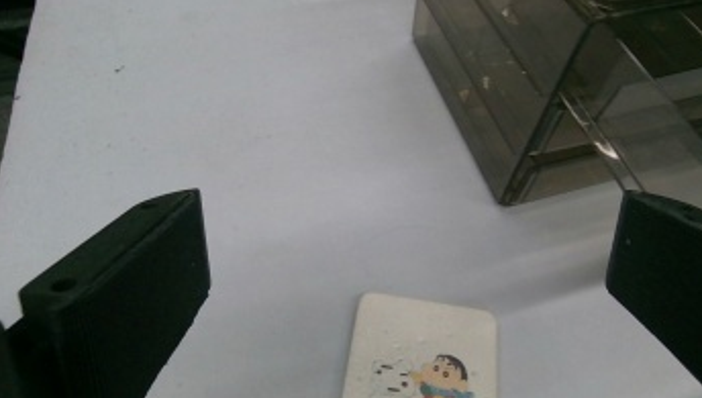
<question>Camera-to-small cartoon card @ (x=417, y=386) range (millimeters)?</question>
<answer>170</answer>
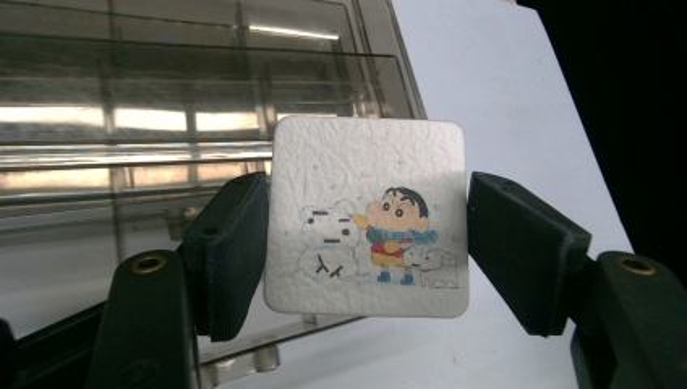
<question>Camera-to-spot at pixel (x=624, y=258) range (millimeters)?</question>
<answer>66</answer>
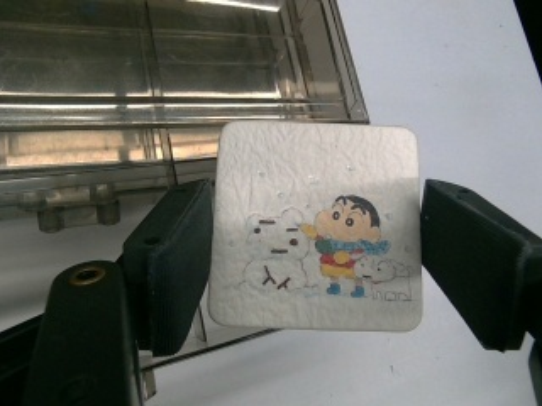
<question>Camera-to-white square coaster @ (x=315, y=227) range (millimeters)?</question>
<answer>88</answer>
